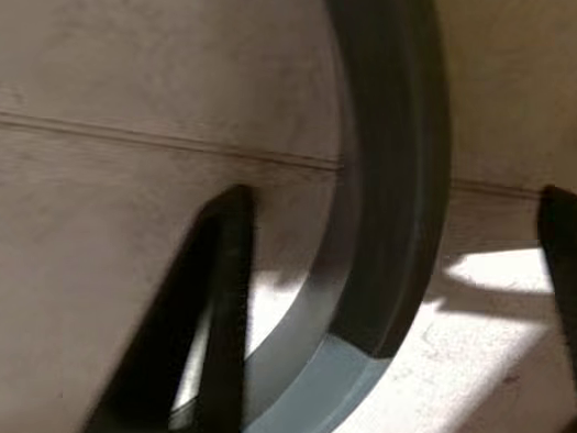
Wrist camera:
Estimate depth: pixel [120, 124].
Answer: 12.2 centimetres.
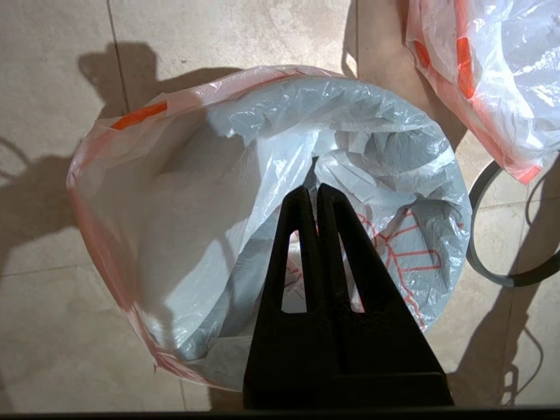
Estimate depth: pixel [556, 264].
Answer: 70.7 centimetres.
